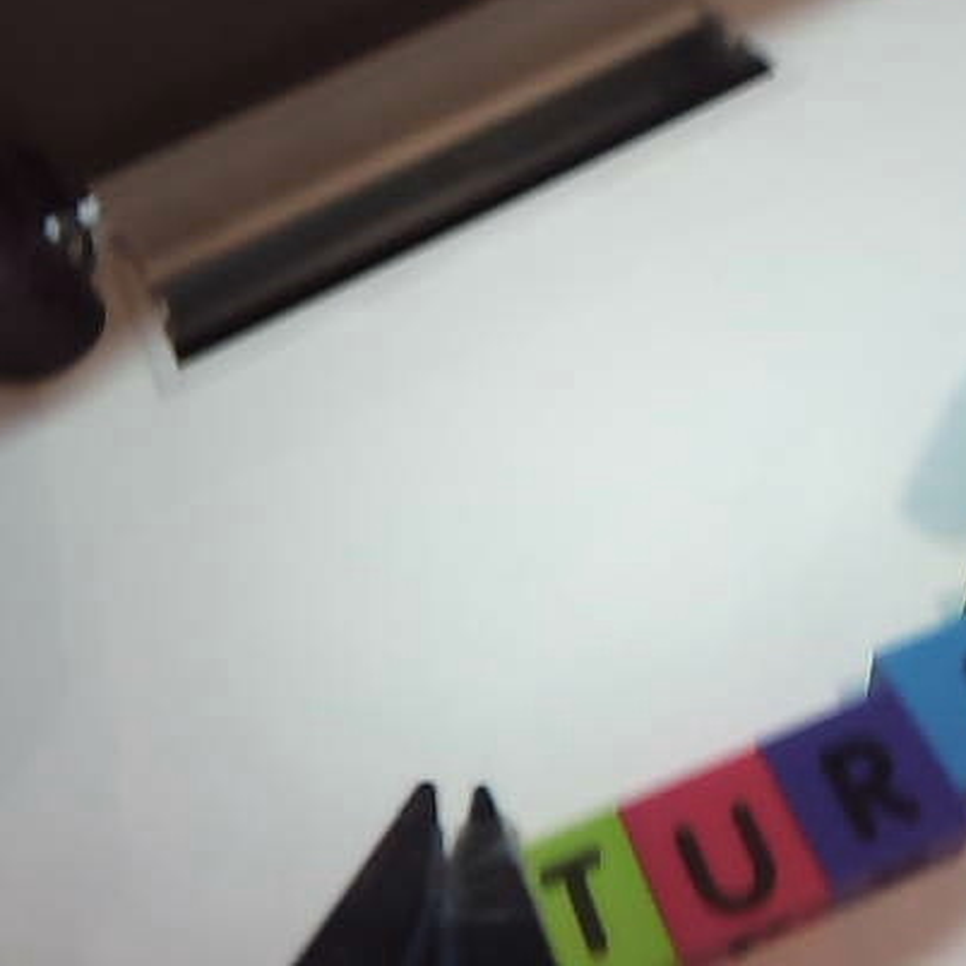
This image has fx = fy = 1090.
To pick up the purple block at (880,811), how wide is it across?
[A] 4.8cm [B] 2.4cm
[A]
